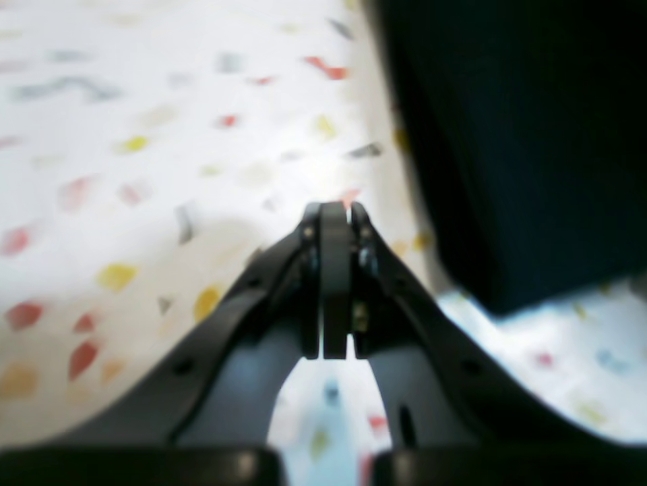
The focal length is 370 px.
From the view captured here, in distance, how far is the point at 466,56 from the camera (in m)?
0.17

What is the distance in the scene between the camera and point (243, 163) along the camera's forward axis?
152 mm

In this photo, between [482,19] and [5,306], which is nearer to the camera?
[5,306]

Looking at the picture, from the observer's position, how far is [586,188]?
0.17 m

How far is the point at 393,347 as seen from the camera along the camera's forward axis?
0.08 meters

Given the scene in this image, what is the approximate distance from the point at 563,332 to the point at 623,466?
13.9cm

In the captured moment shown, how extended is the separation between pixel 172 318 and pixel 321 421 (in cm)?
6.8

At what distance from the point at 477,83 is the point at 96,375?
202 mm

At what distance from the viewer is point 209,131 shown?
0.15 metres

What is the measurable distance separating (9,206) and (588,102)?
258mm

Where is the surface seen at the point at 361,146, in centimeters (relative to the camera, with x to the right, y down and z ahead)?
(1.7, -4.2, 15.9)

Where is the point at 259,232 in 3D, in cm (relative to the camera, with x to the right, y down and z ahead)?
(-2.5, -0.4, 14.8)

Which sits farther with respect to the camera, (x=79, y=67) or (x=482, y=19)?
(x=482, y=19)

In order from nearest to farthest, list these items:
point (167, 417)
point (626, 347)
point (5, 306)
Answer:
1. point (167, 417)
2. point (5, 306)
3. point (626, 347)

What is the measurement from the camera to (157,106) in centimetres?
15.2

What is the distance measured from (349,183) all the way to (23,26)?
5.76 inches

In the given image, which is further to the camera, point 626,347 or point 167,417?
point 626,347

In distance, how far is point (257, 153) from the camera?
0.15 metres

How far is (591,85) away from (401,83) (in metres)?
0.10

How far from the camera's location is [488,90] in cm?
17.3

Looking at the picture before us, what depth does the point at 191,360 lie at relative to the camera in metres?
0.07

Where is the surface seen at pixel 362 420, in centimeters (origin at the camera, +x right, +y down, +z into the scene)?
(1.5, 6.8, 13.9)

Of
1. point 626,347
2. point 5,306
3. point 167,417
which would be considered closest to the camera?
point 167,417
